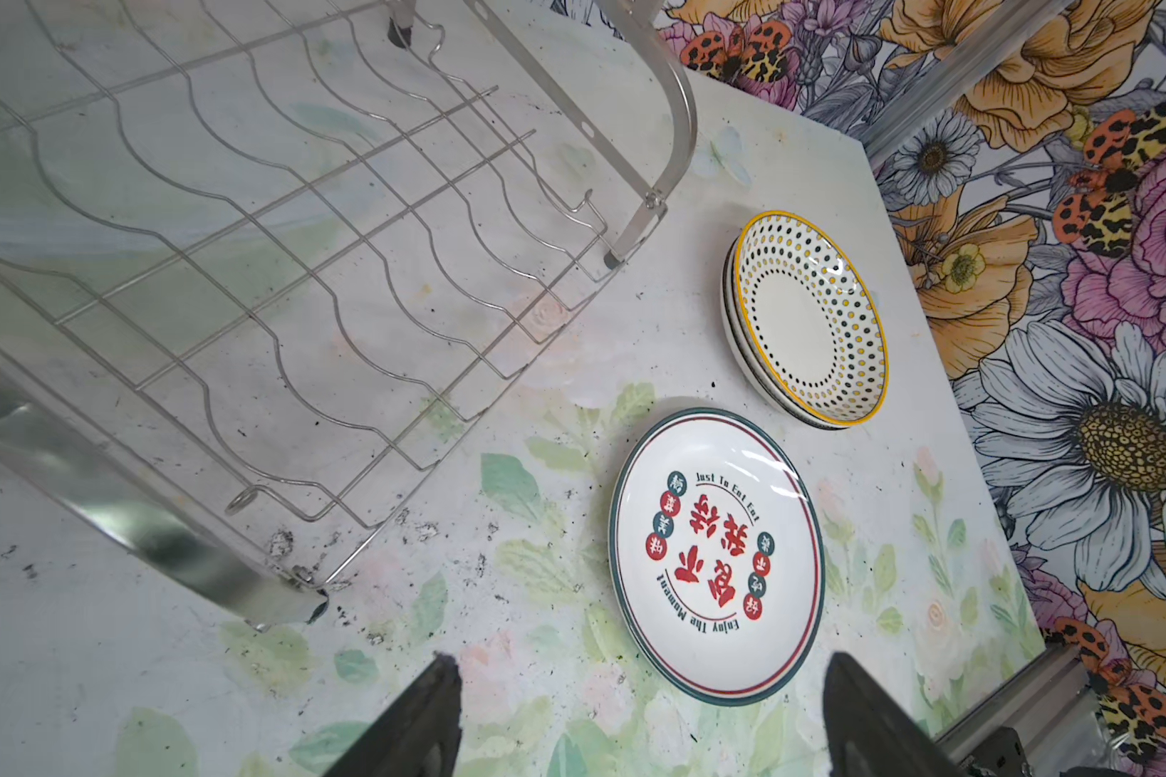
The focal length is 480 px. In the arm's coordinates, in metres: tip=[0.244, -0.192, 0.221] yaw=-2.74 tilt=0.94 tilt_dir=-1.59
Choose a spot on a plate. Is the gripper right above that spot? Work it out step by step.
Plate: pixel (716, 547)
Where the gripper would land: (463, 637)
Gap right in the image: about 0.178 m
Gap up in the image: about 0.055 m
Image right, in the arm's axes = (cos(yaw), sin(yaw)) = (cos(-2.74), sin(-2.74)) = (-0.920, -0.391)
Image up, in the arm's axes = (-sin(yaw), cos(yaw)) = (0.391, -0.920)
Move = gap right * image right + gap up * image up = 0.178 * (-0.920, -0.391) + 0.055 * (0.391, -0.920) = (-0.142, -0.120) m
Goal = tip + move = (0.244, -0.192) + (-0.142, -0.120) = (0.102, -0.312) m
Length of the move = sqrt((-0.142)^2 + (-0.120)^2) = 0.186 m
Lined up (within 0.02 m)? 0.186 >= 0.02, so no
